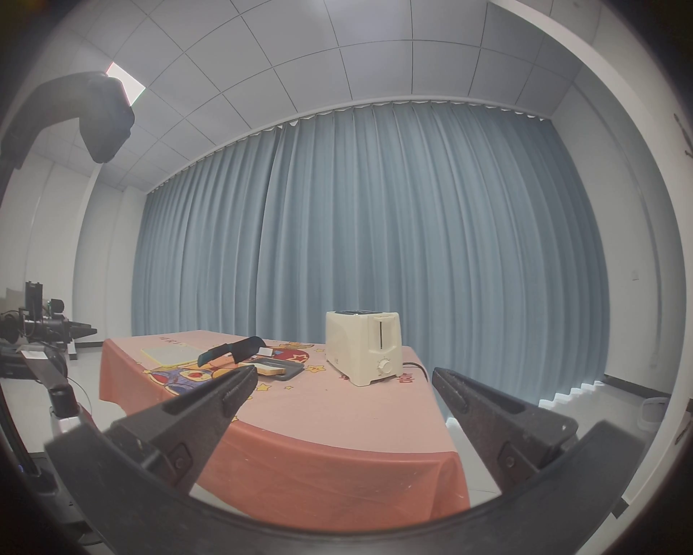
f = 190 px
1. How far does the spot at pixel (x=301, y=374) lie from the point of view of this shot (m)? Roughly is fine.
around 0.45 m
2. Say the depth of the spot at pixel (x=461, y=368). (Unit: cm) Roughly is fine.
around 109 cm
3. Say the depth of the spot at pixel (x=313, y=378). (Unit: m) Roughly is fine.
around 0.43 m
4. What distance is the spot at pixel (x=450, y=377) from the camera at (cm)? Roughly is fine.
around 8 cm
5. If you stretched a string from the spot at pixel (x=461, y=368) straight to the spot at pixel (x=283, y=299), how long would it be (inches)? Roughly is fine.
around 55 in
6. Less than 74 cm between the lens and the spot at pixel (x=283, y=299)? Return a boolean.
false
